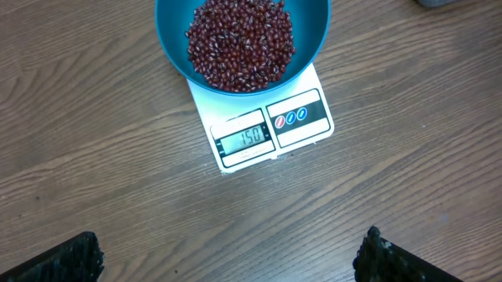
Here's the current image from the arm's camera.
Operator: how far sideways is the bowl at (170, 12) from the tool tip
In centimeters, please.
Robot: left by 6.6 cm
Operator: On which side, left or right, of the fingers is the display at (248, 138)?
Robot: right
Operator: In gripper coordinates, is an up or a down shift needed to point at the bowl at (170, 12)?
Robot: up
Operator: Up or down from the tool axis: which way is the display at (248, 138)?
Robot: down
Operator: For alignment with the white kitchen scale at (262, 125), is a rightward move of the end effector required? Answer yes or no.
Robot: yes
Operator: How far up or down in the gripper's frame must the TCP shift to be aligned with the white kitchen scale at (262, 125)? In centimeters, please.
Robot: down by 4.7 cm
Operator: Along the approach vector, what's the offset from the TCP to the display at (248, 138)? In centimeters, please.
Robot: 24.1 cm
